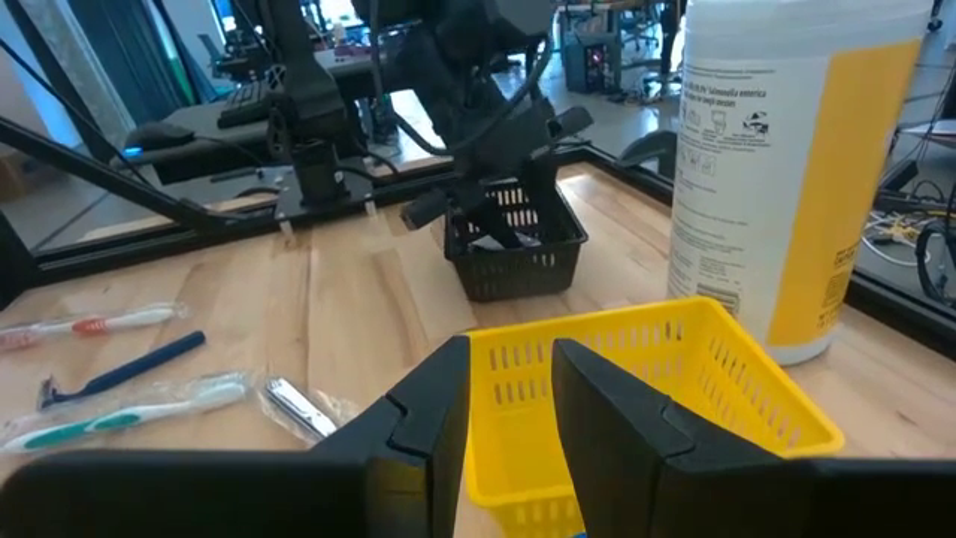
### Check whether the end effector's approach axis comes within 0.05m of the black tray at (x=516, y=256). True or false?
false

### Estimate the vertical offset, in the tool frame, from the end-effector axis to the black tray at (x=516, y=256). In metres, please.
0.068m down

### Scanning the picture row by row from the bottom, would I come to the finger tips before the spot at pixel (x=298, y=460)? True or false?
false

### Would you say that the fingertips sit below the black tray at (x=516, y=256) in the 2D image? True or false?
true

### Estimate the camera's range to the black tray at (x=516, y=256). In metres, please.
0.385m

